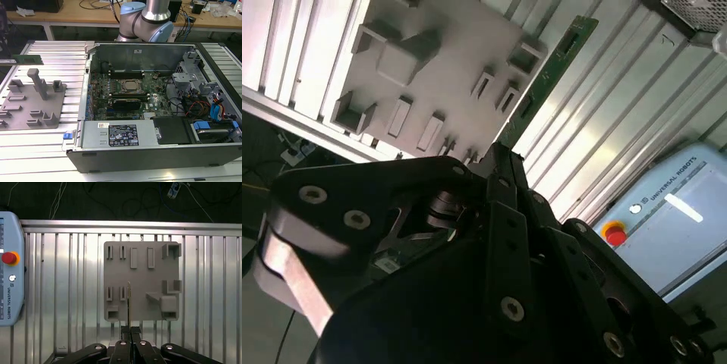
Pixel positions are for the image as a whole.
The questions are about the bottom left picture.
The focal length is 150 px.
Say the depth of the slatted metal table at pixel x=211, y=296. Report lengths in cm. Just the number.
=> 42.3
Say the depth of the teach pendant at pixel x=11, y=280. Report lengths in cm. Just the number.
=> 37.9
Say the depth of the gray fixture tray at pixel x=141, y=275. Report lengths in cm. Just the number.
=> 41.2
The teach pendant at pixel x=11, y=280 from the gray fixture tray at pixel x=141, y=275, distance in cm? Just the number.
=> 34.0
